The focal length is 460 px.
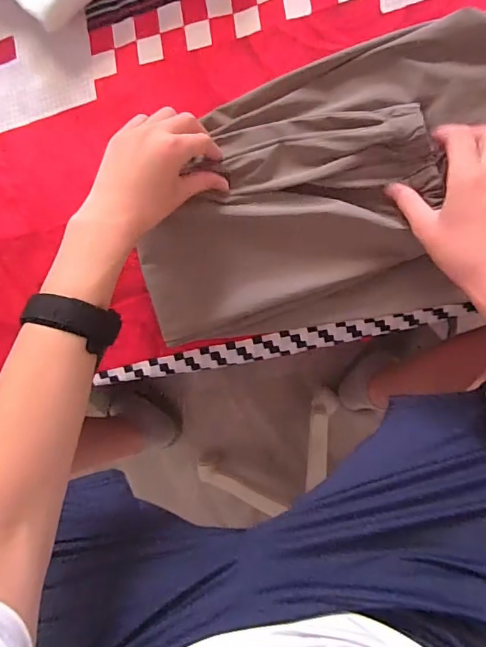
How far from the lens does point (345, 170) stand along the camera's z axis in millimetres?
426

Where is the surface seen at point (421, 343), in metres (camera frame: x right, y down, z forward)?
(0.306, 0.029, 0.807)

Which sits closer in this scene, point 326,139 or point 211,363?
point 326,139

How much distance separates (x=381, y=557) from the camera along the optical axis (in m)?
0.410

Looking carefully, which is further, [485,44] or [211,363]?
[211,363]

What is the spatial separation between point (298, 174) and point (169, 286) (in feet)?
0.597

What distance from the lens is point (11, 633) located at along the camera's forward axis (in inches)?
9.92

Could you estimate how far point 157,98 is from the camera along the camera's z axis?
0.457 m

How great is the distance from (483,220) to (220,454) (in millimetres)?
764

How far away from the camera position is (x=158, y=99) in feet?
1.497

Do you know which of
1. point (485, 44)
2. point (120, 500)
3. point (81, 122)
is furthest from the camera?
point (120, 500)

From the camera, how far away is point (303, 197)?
452mm

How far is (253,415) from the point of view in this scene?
3.183 ft

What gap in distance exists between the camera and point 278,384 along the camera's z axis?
0.949 meters

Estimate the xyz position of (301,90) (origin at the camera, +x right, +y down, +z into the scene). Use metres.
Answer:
(0.058, -0.233, 0.439)

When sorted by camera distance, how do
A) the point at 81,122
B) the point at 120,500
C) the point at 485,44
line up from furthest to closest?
the point at 120,500, the point at 81,122, the point at 485,44

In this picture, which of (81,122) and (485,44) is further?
(81,122)

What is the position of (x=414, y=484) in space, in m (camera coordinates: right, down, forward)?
(0.151, 0.140, 0.426)

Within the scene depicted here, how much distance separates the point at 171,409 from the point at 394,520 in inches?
24.63

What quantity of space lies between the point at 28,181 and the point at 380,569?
50.4 cm

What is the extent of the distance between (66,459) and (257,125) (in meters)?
0.348

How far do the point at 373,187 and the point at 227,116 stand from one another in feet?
0.532

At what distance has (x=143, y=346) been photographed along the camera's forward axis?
531 millimetres
